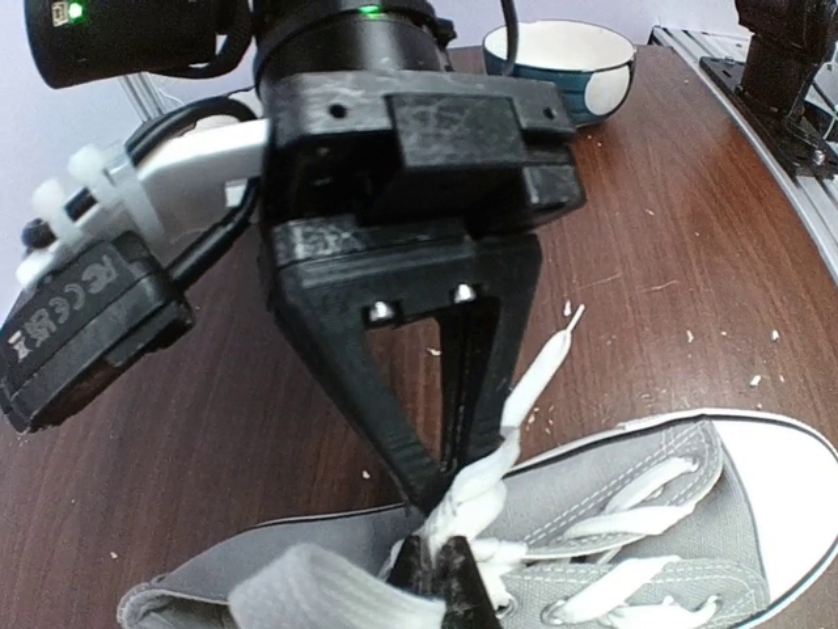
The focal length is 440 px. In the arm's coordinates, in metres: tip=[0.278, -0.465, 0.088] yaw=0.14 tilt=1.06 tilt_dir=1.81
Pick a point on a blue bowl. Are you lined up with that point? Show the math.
Blue bowl: pixel (583, 58)
Spot straight below the gripper: (469, 576)
Gap right in the image ≈ 0.118 m
Gap up in the image ≈ 0.340 m
Image right, in the arm's axes = (cos(yaw), sin(yaw)) = (cos(0.14), sin(0.14)) = (0.990, 0.140)
Image up, in the arm's axes = (-sin(yaw), cos(yaw)) = (-0.140, 0.990)
Move = gap right * image right + gap up * image up = 0.118 * (0.990, 0.140) + 0.340 * (-0.140, 0.990) = (0.069, 0.353) m
Target = tip + move = (0.278, -0.465) + (0.069, 0.353) = (0.347, -0.112) m
Distance to move = sqrt(0.069^2 + 0.353^2) = 0.360 m
Lined up (within 0.02 m)? 0.360 >= 0.02, so no
